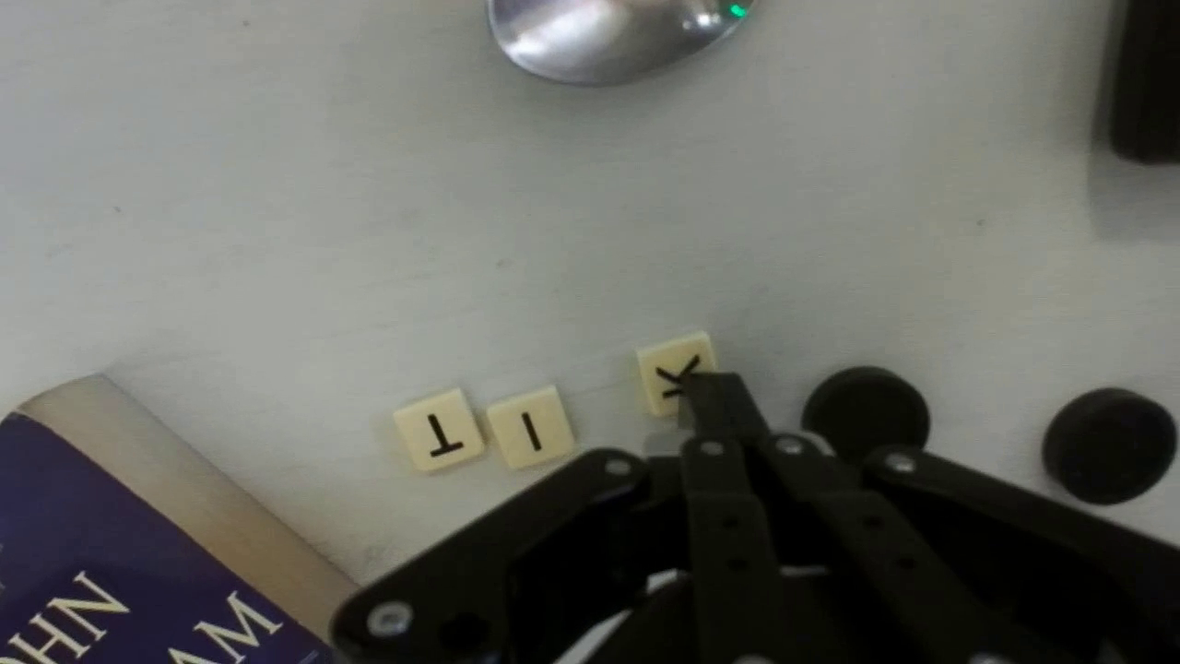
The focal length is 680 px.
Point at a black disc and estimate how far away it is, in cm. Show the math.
Position in the image: (866, 410)
Edge pixels: (803, 428), (924, 398)
Apparent span = √((924 − 803)² + (428 − 398)²) = 125 px
True span ≈ 3.1 cm
Depth = focal length × true span / apparent span = 680 × 3.1 / 125 = 16.9 cm
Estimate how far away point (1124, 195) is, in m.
0.162
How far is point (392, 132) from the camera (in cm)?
15.4
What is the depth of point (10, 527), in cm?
15.0
